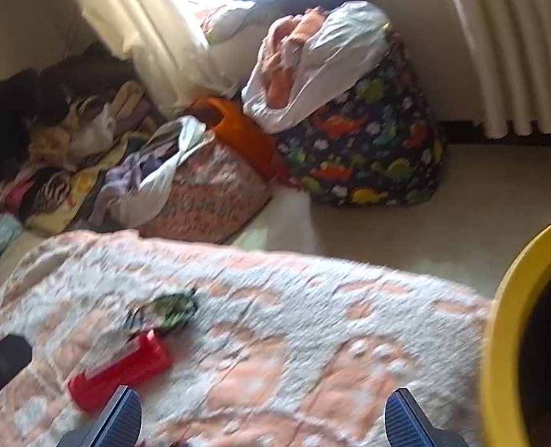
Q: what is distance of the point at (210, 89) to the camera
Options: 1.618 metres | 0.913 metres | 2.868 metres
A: 1.618 metres
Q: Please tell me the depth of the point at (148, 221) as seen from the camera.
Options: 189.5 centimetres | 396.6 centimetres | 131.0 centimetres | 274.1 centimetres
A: 131.0 centimetres
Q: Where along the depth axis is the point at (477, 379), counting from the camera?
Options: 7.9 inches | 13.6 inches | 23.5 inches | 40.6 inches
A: 7.9 inches
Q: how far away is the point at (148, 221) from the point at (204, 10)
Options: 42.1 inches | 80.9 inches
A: 42.1 inches
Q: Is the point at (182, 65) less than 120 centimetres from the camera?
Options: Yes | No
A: No
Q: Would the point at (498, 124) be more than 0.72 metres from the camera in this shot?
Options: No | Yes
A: Yes
